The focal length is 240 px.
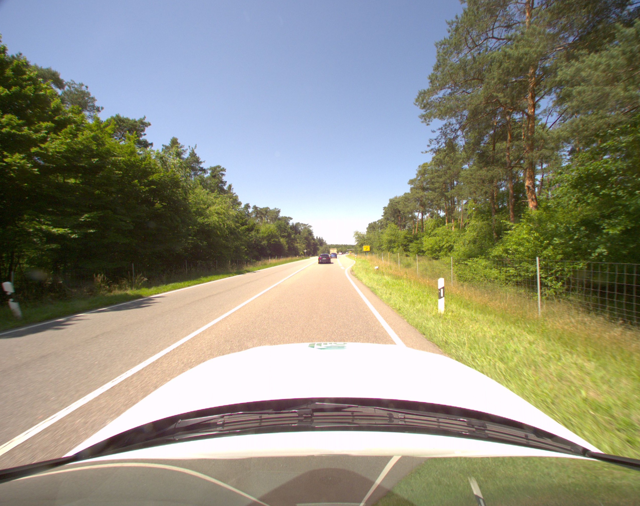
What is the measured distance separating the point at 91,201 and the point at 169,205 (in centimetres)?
683

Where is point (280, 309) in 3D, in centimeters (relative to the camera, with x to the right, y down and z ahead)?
(-122, 159, 669)

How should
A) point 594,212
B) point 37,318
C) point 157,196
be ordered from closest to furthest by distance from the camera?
point 37,318 < point 594,212 < point 157,196

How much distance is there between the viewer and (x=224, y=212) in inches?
1116

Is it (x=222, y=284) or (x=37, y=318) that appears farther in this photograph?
(x=222, y=284)

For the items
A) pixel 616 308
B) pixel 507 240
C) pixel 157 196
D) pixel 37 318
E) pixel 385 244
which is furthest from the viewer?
pixel 385 244

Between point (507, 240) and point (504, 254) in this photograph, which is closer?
point (504, 254)

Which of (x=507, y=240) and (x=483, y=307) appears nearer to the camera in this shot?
(x=483, y=307)

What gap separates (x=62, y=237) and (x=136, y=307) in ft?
22.1

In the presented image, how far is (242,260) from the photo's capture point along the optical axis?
3664 centimetres

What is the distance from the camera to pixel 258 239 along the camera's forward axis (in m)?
52.1

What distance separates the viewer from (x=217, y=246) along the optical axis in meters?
26.6

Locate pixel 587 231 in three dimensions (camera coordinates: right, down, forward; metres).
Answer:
(7.80, -0.60, 7.11)

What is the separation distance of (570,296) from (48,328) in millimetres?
16565

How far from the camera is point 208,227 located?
24132 mm

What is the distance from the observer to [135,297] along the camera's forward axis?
8.71m

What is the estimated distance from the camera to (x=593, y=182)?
305 inches

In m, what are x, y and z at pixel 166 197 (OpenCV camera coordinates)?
(-10.53, -3.57, 16.00)

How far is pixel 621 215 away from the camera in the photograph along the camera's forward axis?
243 inches

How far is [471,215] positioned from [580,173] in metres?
23.5

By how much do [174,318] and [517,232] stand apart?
1445 centimetres

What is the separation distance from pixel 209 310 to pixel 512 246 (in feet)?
48.1

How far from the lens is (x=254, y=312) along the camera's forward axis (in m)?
6.33
